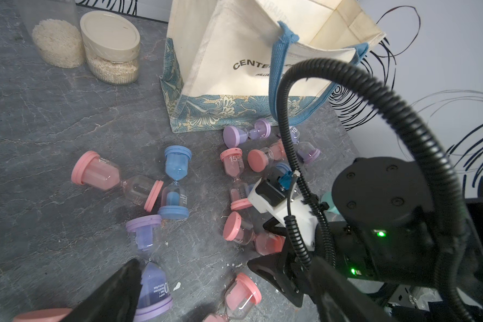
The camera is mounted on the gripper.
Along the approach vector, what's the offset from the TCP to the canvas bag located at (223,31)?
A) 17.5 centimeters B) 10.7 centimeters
A
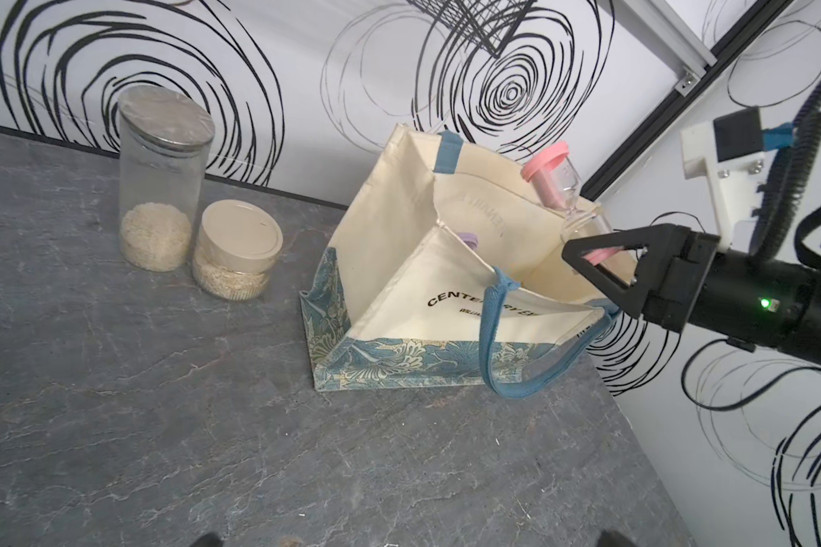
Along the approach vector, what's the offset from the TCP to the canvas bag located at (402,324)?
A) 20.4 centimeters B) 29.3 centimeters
B
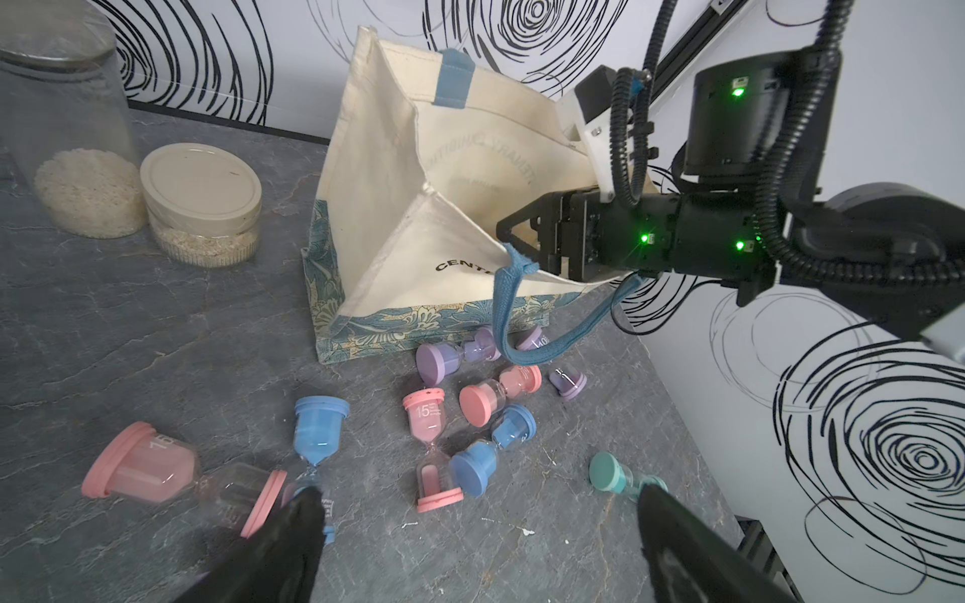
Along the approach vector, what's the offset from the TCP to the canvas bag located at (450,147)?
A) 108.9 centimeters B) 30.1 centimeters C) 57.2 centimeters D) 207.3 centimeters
B
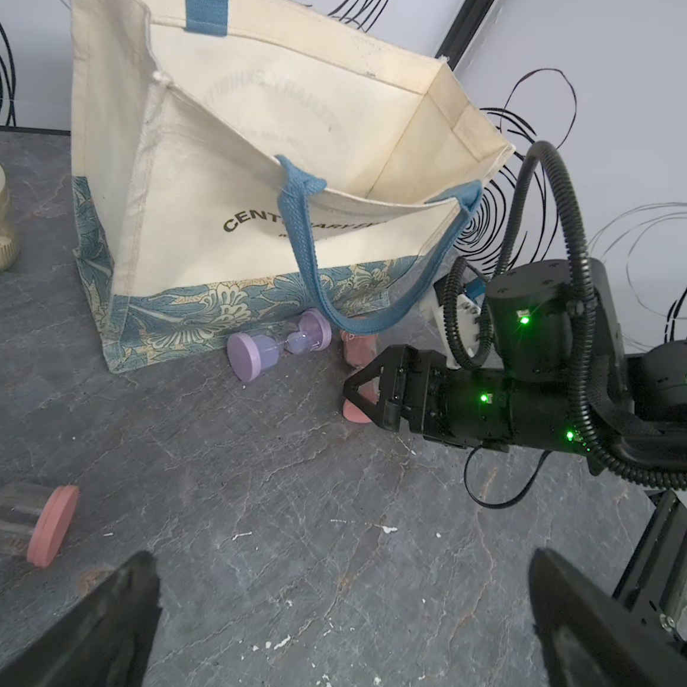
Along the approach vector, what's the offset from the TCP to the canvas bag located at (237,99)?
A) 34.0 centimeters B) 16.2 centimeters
A
